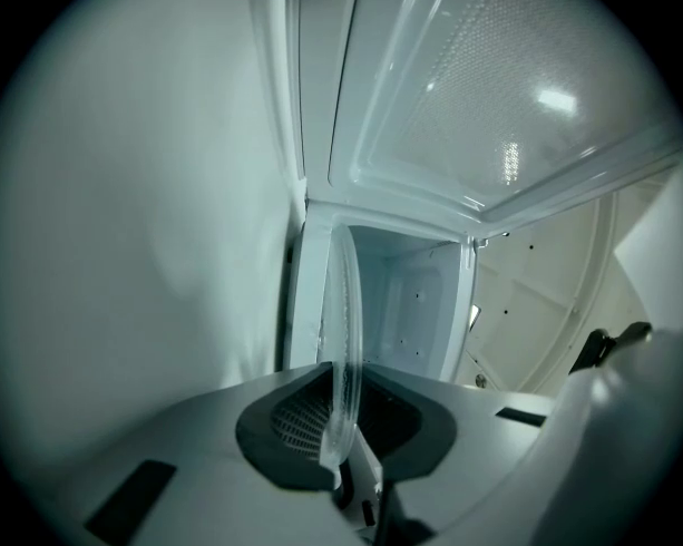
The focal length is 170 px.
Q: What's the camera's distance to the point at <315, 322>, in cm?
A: 16.9
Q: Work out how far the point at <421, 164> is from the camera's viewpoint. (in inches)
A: 4.4
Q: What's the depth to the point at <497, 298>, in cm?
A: 226.1
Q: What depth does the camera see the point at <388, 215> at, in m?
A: 0.178
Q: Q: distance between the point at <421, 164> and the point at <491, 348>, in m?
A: 3.475
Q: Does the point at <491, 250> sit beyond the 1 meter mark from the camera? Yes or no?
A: yes
